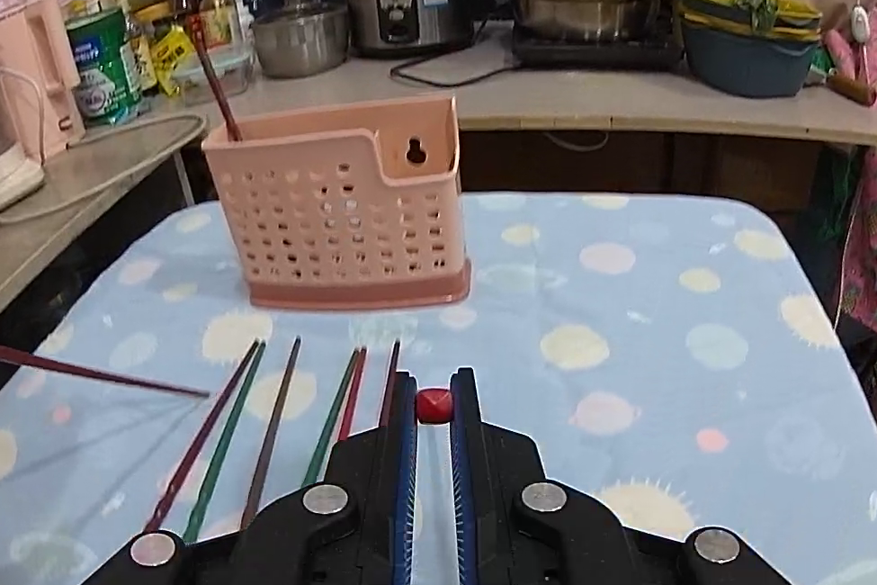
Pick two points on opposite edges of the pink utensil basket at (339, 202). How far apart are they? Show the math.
True size ≈ 15.9 cm
Edge pixels: (327, 107), (349, 308)
Size in pixels = sqrt((349 - 327)^2 + (308 - 107)^2) = 202 px
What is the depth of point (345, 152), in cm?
36.9
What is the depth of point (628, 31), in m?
0.827
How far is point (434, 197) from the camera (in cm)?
39.1
